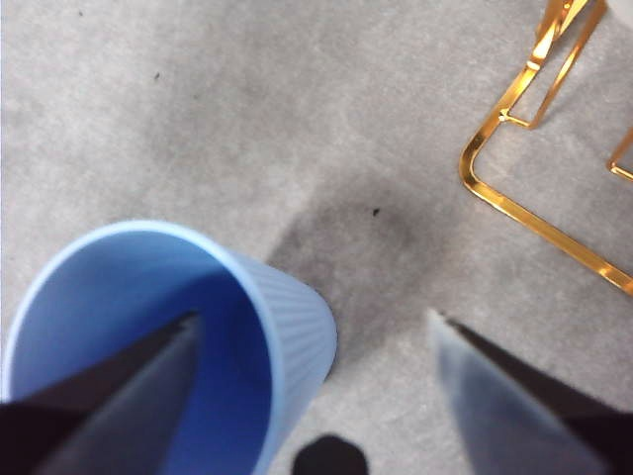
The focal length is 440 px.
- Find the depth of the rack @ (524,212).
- 0.188 meters
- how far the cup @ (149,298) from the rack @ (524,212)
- 0.153 meters
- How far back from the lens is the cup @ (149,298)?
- 0.163 meters
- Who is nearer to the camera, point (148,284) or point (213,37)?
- Point (148,284)
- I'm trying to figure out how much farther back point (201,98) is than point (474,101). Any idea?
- 0.036 meters
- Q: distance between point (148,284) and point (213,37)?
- 0.144 meters
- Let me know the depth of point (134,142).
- 0.242 meters
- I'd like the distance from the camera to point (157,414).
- 0.102 meters
